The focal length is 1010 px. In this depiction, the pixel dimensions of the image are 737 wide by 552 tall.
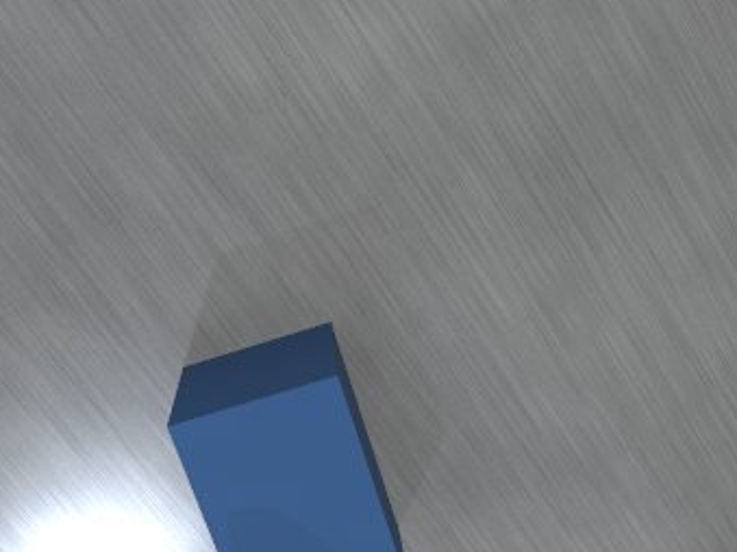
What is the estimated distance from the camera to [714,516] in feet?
0.865

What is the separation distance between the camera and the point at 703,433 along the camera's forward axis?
0.257m

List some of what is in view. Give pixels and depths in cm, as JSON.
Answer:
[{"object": "block", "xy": [290, 487], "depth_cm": 21.4}]

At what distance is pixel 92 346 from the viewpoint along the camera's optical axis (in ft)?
0.782

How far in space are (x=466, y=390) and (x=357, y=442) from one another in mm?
45

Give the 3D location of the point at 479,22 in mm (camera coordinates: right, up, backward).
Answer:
(24, 54, -225)

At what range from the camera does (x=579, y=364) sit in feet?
0.817

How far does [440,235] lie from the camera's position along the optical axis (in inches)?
9.35

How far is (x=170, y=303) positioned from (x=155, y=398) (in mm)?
25

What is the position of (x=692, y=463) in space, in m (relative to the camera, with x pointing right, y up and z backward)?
(0.081, -0.048, -0.259)

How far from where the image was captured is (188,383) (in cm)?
23.0

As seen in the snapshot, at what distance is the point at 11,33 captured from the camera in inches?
8.57

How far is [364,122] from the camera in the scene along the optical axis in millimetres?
229
